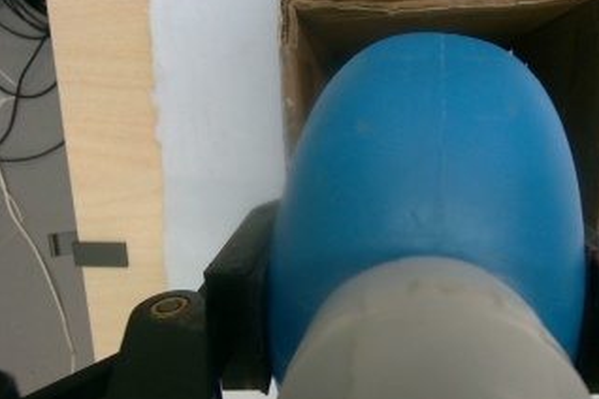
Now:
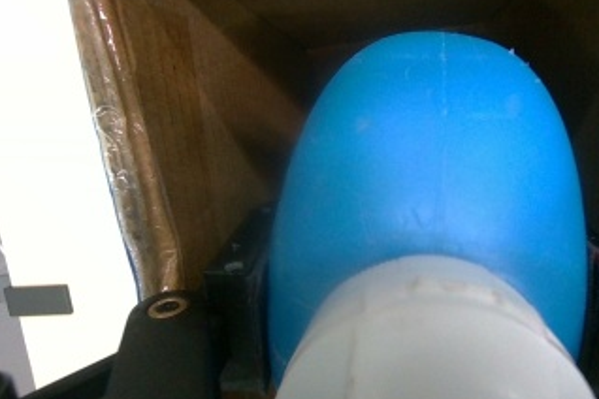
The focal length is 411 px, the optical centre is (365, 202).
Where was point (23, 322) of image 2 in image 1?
[85, 273]
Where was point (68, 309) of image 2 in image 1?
[125, 263]
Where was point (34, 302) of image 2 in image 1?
[97, 255]
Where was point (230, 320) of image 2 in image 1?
on the gripper
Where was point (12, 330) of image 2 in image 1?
[74, 279]
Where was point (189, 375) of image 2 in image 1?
on the gripper
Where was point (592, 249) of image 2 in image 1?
on the gripper
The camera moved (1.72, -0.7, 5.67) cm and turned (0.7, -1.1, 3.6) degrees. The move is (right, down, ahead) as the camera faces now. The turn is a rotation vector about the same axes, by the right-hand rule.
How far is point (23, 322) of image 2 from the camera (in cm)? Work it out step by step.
Same point in image 1: (85, 273)
Lens distortion: small
Corrected for the turn = (85, 273) rotated by (-0.7, 1.1, -3.6) degrees = (101, 294)
Disparity in x = 101 - 23 = 78 px
Pixels from centre = 101 - 365 = -264 px
Depth = (focal length * move right - pixels from centre * move ahead) / disparity = (411 * 1.72 - (-264) * 5.67) / 78 = (706.92 - (-1496.88)) / 78 = 2203.8 / 78 = 28.3 cm
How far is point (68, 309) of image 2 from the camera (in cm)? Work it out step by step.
Same point in image 1: (125, 263)
Lens distortion: small
Corrected for the turn = (125, 263) rotated by (-0.7, 1.1, -3.6) degrees = (139, 282)
Disparity in x = 139 - 68 = 71 px
Pixels from centre = 139 - 365 = -226 px
Depth = (focal length * move right - pixels from centre * move ahead) / disparity = (411 * 1.72 - (-226) * 5.67) / 71 = (706.92 - (-1281.42)) / 71 = 1988.34 / 71 = 28.0 cm
